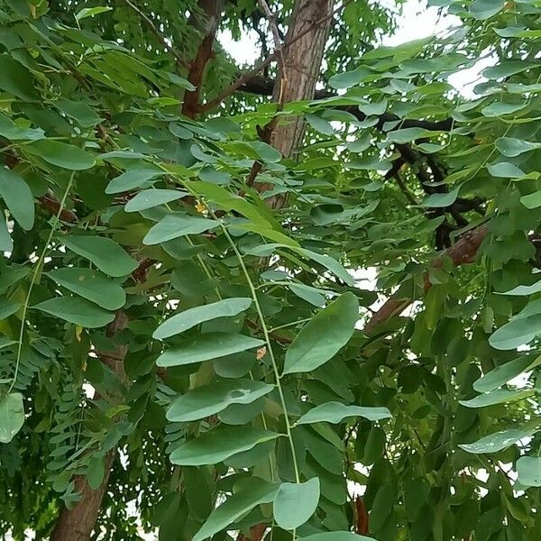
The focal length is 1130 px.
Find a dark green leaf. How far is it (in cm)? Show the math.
Location: (219, 444)
Edge pixels: (170, 458), (279, 434)
Span in pixels = √((279 − 170)² + (458 − 434)²) = 112 px
True span ≈ 4.1 cm
Depth = focal length × true span ÷ span in pixels = 1130 × 4.1 ÷ 112 = 41.4 cm
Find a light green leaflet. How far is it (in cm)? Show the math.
Location: (207, 349)
Edge pixels: (156, 361), (262, 341)
Span in pixels = √((262 − 156)² + (361 − 341)²) = 108 px
True span ≈ 4.2 cm
Depth = focal length × true span ÷ span in pixels = 1130 × 4.2 ÷ 108 = 43.9 cm
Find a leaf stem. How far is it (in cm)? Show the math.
Location: (36, 274)
Edge pixels: (7, 391), (74, 171)
Span in pixels = √((74 − 7)² + (391 − 171)²) = 230 px
True span ≈ 10.1 cm
Depth = focal length × true span ÷ span in pixels = 1130 × 10.1 ÷ 230 = 49.6 cm
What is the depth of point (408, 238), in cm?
66.4
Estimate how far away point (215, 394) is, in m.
0.435
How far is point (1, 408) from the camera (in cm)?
44.5
